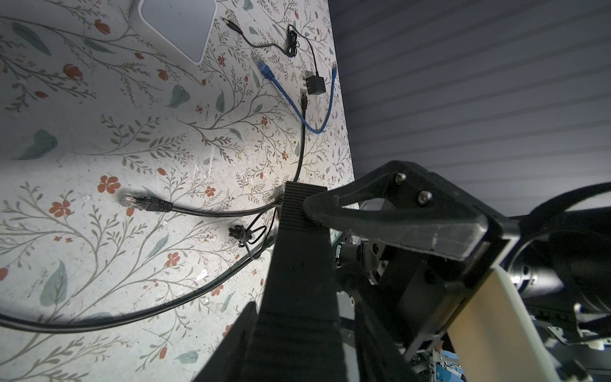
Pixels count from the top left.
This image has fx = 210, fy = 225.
**Question:** Tell me the depth offset from the spot at pixel 69,38 to the spot at pixel 501,45. [centimetres]
**Answer:** approx. 37 cm

**Question:** Tell me the depth offset from the spot at pixel 480,225 to the spot at pixel 143,122. [centimetres]
**Answer:** approx. 14 cm

**Question:** Tell me the depth offset from the spot at pixel 217,234 to the spot at pixel 336,92. [centimetres]
**Answer:** approx. 37 cm

**Question:** Find the distance between the spot at pixel 340,170 and the camera. [centimetres]
**Answer:** approx. 67 cm

